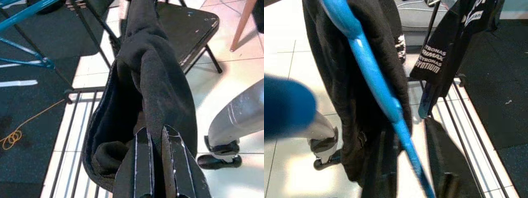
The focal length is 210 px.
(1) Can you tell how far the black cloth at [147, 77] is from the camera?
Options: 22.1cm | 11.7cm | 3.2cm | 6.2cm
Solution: 11.7cm
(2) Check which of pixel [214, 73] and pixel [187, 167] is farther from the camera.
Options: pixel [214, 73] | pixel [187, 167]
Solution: pixel [214, 73]
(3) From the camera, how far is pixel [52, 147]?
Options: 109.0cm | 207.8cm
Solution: 109.0cm
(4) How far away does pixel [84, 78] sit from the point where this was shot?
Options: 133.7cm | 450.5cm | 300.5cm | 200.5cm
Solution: 133.7cm
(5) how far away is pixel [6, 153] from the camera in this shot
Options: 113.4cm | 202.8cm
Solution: 113.4cm
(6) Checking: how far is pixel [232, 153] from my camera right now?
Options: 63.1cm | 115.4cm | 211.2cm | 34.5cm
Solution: 63.1cm
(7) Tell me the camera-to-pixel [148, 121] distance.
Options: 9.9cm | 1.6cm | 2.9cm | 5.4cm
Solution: 9.9cm
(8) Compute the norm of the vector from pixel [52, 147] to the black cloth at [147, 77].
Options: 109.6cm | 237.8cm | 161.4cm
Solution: 109.6cm
